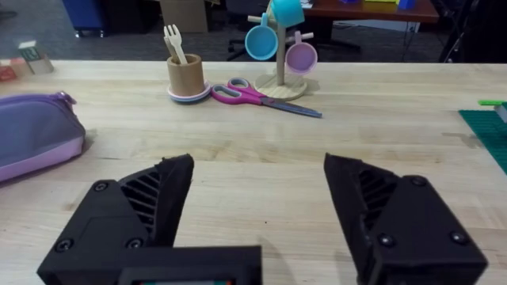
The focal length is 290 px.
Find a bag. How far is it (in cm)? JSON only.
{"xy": [43, 131], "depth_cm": 38.0}
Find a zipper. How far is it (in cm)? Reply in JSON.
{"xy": [60, 96], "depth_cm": 38.9}
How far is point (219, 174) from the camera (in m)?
0.386
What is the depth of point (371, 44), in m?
2.718
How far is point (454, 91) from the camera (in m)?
0.529
